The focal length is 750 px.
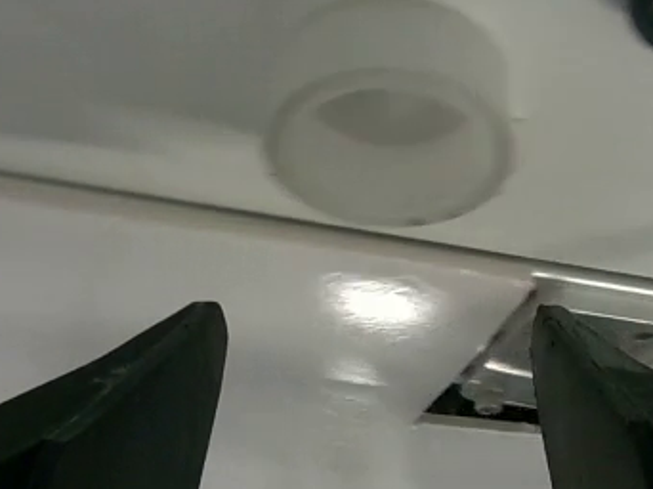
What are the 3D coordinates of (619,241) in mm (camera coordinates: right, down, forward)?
(80, -1, 199)

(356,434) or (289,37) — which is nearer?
(289,37)

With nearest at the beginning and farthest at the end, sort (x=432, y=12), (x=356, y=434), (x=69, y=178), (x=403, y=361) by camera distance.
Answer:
(x=432, y=12), (x=69, y=178), (x=403, y=361), (x=356, y=434)

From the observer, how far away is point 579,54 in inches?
5.68

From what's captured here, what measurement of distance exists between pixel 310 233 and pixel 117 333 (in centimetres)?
9.2

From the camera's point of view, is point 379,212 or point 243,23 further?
point 379,212

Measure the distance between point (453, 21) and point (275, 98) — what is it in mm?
41

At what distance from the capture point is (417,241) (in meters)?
0.209

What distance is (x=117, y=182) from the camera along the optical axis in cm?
19.4

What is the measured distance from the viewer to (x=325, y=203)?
0.170 meters

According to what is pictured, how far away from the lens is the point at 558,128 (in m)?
0.163

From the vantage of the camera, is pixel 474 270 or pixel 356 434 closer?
pixel 474 270

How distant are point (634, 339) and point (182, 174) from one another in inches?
5.56

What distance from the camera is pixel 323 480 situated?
0.404 meters

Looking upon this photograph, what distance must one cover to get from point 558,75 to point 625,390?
78 millimetres

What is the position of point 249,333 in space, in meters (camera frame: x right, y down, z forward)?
(-0.026, 0.028, 0.254)

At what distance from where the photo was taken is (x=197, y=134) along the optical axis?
0.176 metres

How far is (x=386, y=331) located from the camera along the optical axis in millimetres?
245

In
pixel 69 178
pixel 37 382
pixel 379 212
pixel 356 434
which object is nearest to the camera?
pixel 379 212

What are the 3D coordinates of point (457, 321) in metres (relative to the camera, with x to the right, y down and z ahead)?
(0.041, 0.023, 0.235)

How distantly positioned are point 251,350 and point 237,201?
0.082 metres

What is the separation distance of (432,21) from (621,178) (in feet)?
0.222

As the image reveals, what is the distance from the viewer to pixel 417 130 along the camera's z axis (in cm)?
16.8
